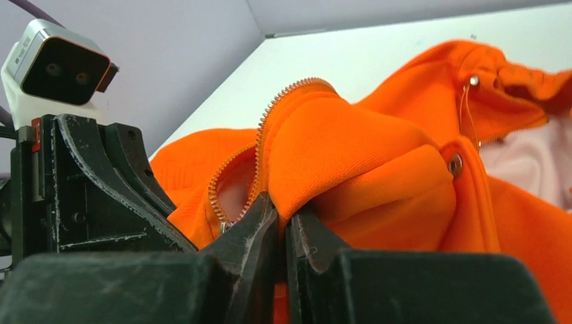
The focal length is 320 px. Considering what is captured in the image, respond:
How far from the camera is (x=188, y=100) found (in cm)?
77.2

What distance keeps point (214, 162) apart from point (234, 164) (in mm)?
388

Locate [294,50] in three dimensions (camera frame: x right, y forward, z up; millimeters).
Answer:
(21, 742, 258)

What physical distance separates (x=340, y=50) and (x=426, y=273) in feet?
2.20

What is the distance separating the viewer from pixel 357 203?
0.12 metres

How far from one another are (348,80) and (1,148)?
0.61 meters

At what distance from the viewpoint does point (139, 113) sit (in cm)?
69.3

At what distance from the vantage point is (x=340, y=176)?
0.11m

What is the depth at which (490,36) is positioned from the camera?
1.602ft

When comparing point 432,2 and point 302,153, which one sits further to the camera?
point 432,2

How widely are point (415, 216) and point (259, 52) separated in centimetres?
76.2

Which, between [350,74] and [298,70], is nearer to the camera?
[350,74]

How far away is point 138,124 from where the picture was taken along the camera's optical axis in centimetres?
69.6

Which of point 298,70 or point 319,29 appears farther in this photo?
point 319,29

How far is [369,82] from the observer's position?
1.753 ft

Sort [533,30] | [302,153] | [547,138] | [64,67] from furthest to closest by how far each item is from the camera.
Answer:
[533,30] → [547,138] → [64,67] → [302,153]

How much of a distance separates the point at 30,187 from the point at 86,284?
0.652 feet

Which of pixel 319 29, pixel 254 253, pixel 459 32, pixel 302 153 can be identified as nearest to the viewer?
pixel 254 253

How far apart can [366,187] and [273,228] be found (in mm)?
37

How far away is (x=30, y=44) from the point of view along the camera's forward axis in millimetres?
191

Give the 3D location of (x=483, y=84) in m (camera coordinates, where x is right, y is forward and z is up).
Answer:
(0.210, 0.336, 0.082)

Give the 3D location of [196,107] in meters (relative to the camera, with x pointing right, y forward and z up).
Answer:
(-0.220, 0.791, 0.134)

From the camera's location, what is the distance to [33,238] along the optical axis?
0.18 m
